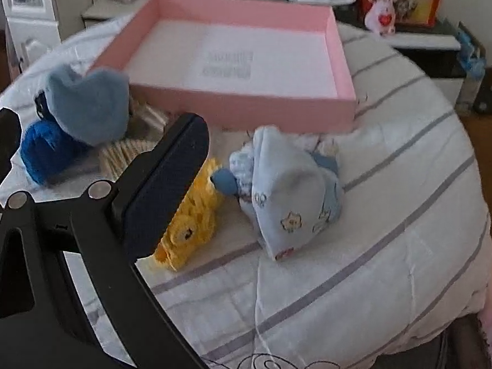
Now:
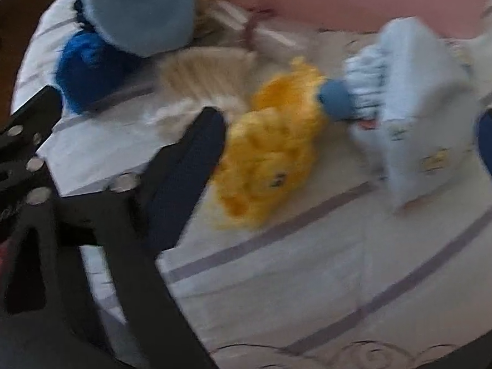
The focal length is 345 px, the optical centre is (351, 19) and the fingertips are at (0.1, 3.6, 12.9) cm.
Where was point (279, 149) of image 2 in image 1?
[188, 213]
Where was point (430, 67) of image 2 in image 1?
[281, 158]
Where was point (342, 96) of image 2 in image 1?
[229, 178]
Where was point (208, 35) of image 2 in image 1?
[137, 131]
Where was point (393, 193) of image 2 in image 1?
[268, 246]
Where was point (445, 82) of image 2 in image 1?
[292, 169]
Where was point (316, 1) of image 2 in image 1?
[221, 107]
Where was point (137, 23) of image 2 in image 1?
[86, 119]
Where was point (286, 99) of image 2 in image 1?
[193, 180]
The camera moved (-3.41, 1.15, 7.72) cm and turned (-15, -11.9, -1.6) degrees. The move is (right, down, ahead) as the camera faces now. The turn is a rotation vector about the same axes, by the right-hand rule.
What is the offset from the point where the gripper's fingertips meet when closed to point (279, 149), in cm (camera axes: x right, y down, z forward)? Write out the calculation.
Same point in image 1: (188, 213)
Lens distortion: too large to triangulate
Depth by eye ~ 15.3 cm
Right of the camera ~ -3.4 cm
Down from the camera ~ 6.2 cm
From the fingertips = (right, down, depth) - fingertips = (-3.4, 6.2, 15.3) - (0.1, 3.6, 12.9) = (-3.5, 2.6, 2.4) cm
If I closed now, would that point be between the fingertips? no
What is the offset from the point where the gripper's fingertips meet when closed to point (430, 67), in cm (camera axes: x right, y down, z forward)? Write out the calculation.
Same point in image 1: (281, 158)
Lens distortion: too large to triangulate
Depth by eye ~ 13.7 cm
Right of the camera = (x - centre x) * depth / focal length = (430 - 351) * 13.7 / 345 = 3.1 cm
Down from the camera = (y - centre y) * depth / focal length = (67 - 19) * 13.7 / 345 = 1.9 cm
From the fingertips = (right, down, depth) - fingertips = (3.1, 1.9, 13.7) - (0.1, 3.6, 12.9) = (3.0, -1.7, 0.8) cm
If I closed now, would that point be between the fingertips? maybe
